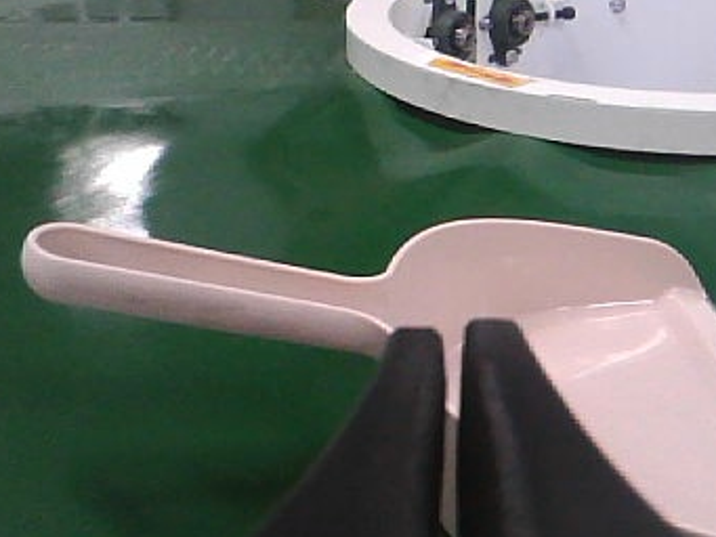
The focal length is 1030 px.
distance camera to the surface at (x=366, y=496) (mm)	83
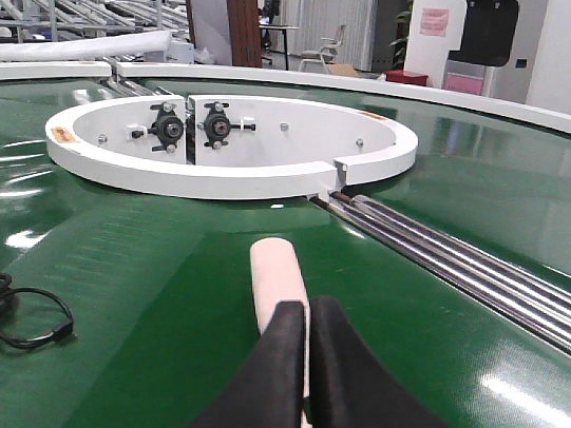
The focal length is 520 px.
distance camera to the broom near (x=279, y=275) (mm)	396
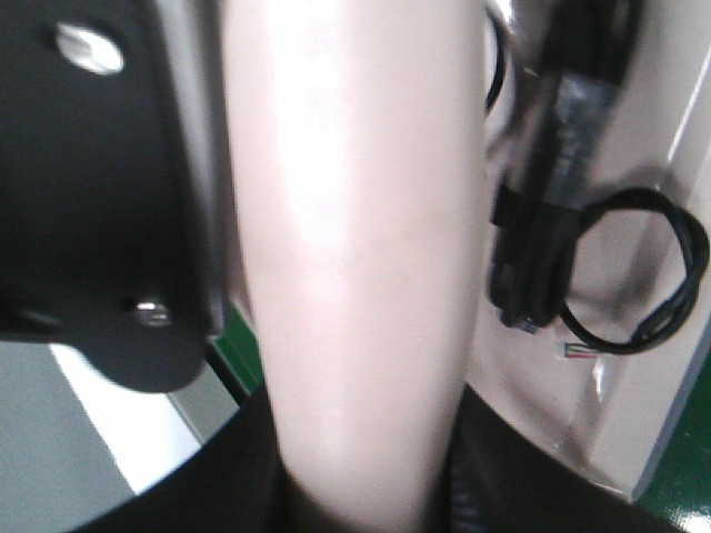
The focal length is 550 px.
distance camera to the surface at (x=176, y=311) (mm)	102
